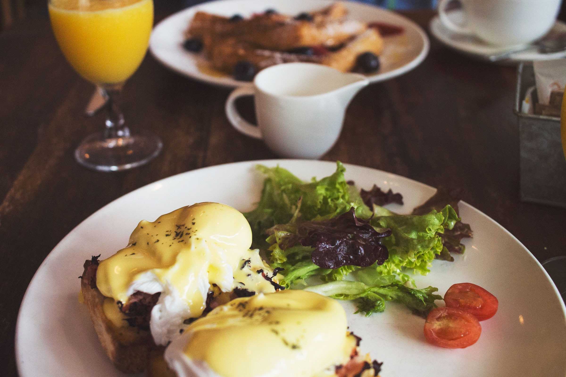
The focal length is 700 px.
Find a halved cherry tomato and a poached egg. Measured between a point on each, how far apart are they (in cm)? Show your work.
Halved cherry tomato: pixel (451, 328), depth ≈ 35.8 cm
Poached egg: pixel (183, 265), depth ≈ 34.1 cm
Gap in the image plane ≈ 13.9 cm
Depth gap = 35.8 - 34.1 = 1.7 cm
Total distance = sqrt(gap in the image plane^2 + depth gap^2) = sqrt(13.9^2 + 1.7^2) = 14.0 cm
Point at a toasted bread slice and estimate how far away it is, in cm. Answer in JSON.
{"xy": [113, 336], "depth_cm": 33.8}
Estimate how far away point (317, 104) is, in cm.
49.3
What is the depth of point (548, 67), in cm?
46.9
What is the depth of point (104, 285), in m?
0.346
